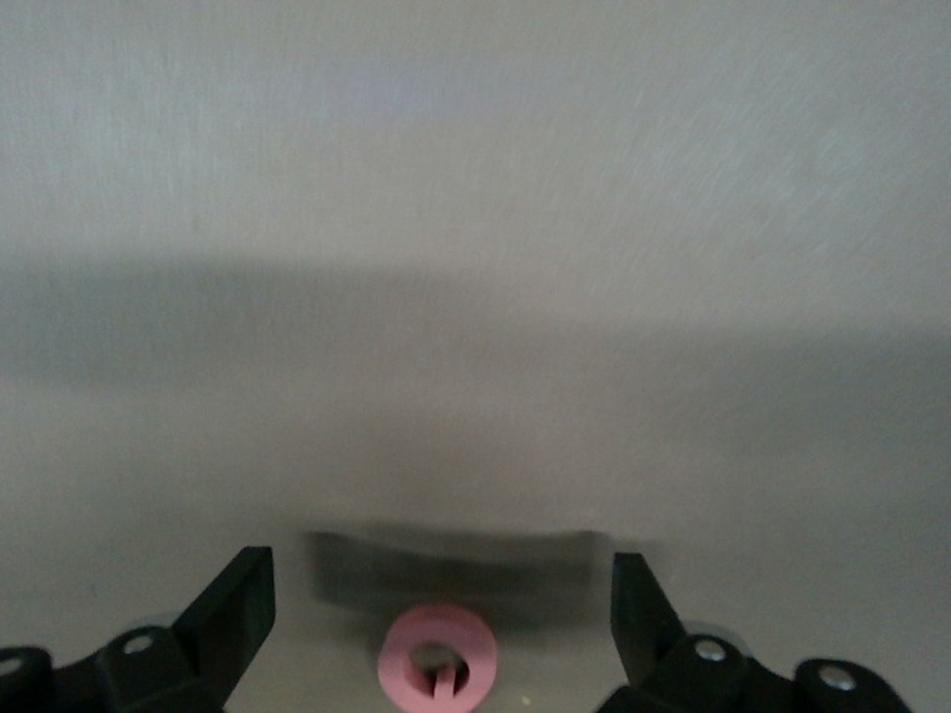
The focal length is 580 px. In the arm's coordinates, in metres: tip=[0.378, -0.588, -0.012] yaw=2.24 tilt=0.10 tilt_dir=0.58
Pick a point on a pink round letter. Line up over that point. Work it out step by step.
Pink round letter: pixel (394, 673)
Spot straight below the gripper: (444, 580)
Offset right in the image ≈ -0.014 m
Offset up in the image ≈ -0.022 m
Image right, in the arm's axes = (cos(yaw), sin(yaw)) = (cos(2.24), sin(2.24)) = (-0.620, 0.784)
Image up, in the arm's axes = (-sin(yaw), cos(yaw)) = (-0.784, -0.620)
Move = offset right * image right + offset up * image up = -0.014 * (-0.620, 0.784) + (-0.022) * (-0.784, -0.620) = (0.026, 0.003) m
Goal = tip + move = (0.378, -0.588) + (0.026, 0.003) = (0.404, -0.585) m
Length of the move = sqrt(0.026^2 + 0.003^2) = 0.026 m
Lined up already (within 0.02 m)? 0.026 >= 0.02, so no
